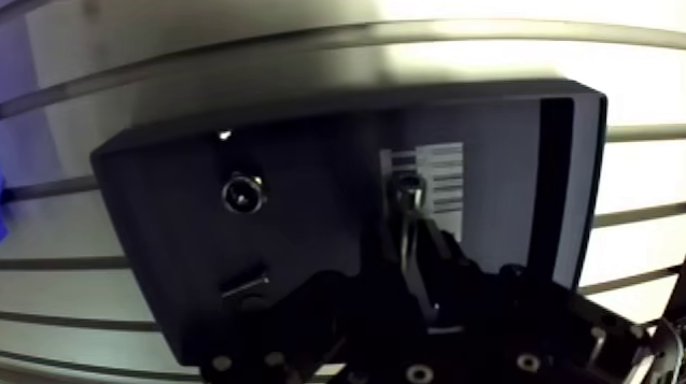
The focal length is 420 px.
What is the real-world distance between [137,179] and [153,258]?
0.04m

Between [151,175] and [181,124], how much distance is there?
0.03 meters

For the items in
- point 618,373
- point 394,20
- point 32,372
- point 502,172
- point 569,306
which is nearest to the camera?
point 618,373

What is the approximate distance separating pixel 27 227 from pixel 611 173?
33.5 cm

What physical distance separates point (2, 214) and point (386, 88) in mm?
240

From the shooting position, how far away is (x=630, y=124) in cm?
17.2

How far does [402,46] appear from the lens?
0.523 ft

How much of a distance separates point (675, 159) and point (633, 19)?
0.09 metres

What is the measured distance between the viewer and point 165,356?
0.792ft

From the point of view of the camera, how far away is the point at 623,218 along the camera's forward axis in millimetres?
199

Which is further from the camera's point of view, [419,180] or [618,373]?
[419,180]

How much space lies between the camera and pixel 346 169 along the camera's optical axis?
6.89 inches

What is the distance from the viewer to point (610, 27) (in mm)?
156

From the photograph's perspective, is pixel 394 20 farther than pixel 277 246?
No

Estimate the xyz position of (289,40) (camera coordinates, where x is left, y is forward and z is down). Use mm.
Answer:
(22, 163, -63)

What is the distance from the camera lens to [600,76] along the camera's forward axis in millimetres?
162

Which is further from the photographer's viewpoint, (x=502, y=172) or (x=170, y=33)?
(x=502, y=172)

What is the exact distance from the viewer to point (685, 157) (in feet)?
0.58

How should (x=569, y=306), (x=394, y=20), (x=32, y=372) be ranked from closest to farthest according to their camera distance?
(x=569, y=306), (x=394, y=20), (x=32, y=372)

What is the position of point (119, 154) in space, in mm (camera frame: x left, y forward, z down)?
(95, 157, -16)

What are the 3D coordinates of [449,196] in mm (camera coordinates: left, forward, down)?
(-47, 180, 2)

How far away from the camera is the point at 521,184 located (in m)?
0.18

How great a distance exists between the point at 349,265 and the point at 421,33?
111 millimetres
